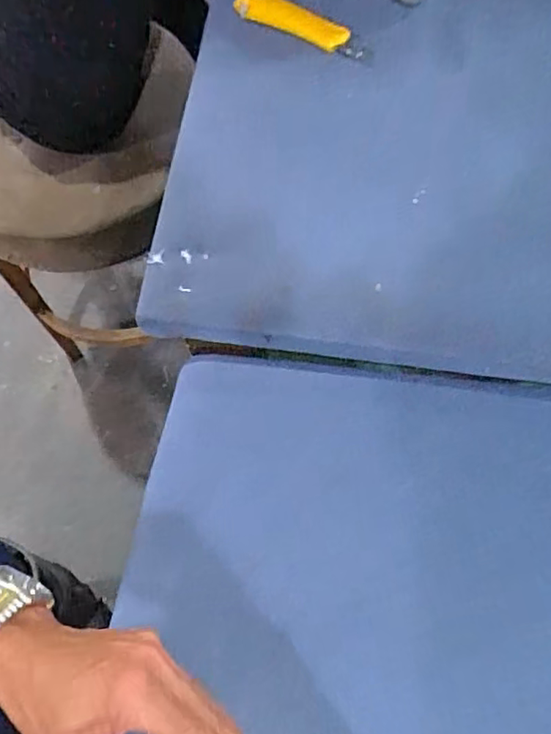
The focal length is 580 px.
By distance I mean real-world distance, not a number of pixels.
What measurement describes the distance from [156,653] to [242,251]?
393mm

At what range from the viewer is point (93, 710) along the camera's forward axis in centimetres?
28.9

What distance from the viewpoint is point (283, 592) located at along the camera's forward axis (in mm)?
511

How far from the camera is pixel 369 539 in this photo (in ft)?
1.729

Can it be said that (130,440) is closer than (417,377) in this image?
No

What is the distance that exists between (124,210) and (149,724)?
0.716 m

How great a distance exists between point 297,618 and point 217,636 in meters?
0.072

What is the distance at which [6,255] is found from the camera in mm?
890

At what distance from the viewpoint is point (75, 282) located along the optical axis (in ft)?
4.692

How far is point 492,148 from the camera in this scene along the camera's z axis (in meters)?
0.625

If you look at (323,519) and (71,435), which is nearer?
(323,519)

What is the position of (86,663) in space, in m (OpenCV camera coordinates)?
(-0.101, 0.160, 0.302)

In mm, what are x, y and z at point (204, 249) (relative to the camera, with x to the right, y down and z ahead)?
(-70, -115, 598)

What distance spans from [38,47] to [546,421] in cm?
103.7

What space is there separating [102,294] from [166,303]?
3.047ft

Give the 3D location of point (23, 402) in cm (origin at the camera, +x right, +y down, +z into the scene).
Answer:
(-58.3, 8.8, 136.9)

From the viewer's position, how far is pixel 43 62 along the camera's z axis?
1100 mm

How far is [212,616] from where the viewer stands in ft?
1.639

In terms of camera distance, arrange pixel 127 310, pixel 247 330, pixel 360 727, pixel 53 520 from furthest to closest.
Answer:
1. pixel 127 310
2. pixel 53 520
3. pixel 247 330
4. pixel 360 727

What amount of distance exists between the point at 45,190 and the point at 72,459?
25.70 inches

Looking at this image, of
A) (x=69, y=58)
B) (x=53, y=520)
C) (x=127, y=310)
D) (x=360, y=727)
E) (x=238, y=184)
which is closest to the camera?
(x=360, y=727)

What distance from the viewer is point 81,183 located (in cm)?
85.9

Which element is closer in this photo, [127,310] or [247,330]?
[247,330]
